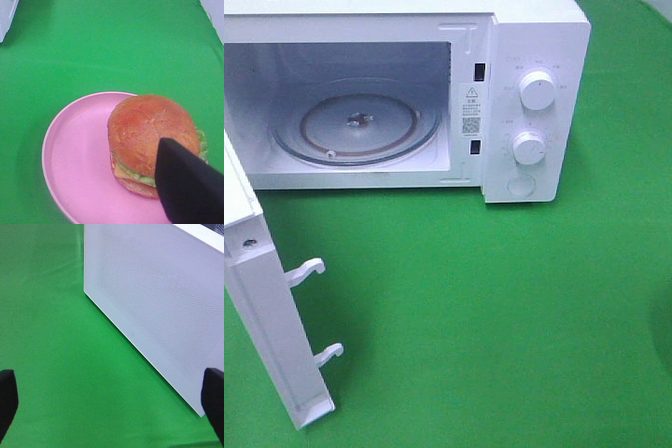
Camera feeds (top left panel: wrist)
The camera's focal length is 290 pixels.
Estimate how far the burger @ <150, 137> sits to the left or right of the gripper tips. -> right 8.3 centimeters
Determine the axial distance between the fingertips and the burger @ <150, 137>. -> 16.3 centimeters
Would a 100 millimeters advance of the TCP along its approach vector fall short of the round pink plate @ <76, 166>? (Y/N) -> Y
